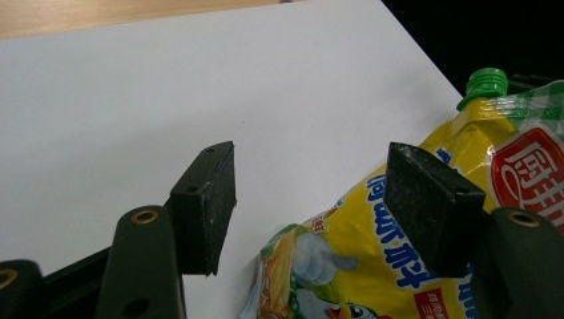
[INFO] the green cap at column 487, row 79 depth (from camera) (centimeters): 13.5
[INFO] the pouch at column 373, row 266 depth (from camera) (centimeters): 13.5
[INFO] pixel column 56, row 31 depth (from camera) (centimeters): 25.6
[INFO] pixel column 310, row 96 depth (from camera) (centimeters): 33.7
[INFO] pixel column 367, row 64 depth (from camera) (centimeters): 42.9
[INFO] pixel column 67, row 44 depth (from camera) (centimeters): 23.4
